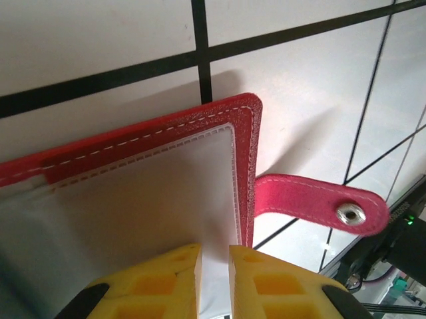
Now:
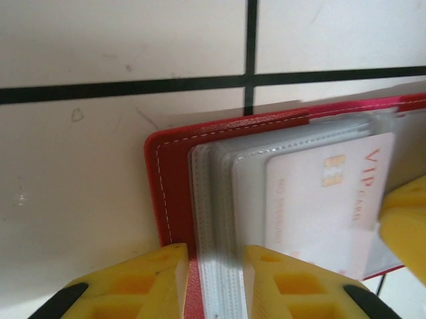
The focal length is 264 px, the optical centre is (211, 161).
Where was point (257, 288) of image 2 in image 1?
on the gripper
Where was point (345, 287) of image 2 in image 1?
on the gripper
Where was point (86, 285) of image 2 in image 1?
on the gripper
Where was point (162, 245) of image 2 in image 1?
on the gripper
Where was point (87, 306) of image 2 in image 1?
on the gripper
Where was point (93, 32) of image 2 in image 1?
out of view
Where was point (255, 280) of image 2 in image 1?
on the gripper
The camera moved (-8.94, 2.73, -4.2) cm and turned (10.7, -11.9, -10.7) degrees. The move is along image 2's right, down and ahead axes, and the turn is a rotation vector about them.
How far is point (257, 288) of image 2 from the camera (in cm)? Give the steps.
In image 1: it moves with the camera, so can't triangulate
Depth by eye ~ 6.6 cm
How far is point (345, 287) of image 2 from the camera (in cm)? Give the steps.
In image 1: it moves with the camera, so can't triangulate
Depth by eye ~ 6.2 cm
